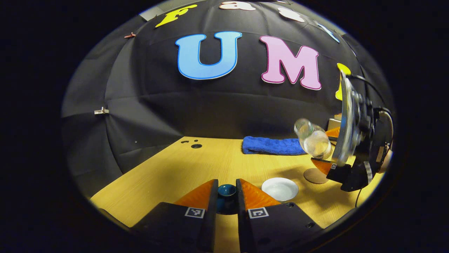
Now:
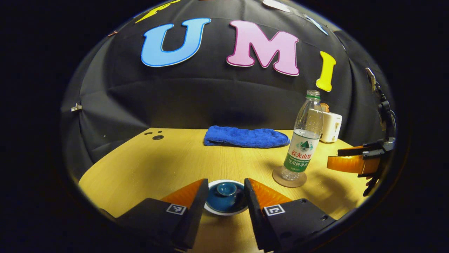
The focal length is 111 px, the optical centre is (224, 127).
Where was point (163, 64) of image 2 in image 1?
[203, 77]
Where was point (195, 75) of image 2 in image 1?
[233, 89]
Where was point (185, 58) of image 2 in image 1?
[224, 73]
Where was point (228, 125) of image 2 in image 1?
[260, 135]
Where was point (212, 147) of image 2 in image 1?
[251, 155]
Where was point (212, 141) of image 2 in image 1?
[251, 150]
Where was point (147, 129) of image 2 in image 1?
[181, 137]
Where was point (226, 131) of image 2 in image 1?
[261, 141]
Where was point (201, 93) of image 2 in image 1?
[238, 107]
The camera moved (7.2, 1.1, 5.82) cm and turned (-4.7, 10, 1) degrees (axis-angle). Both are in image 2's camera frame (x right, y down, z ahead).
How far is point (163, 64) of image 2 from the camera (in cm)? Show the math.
Match in image 1: (203, 77)
Lens distortion: too large to triangulate
Depth by eye ≈ 31.5 cm
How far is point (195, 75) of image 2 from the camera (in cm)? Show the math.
Match in image 1: (233, 89)
Lens distortion: too large to triangulate
Depth by eye ≈ 37.7 cm
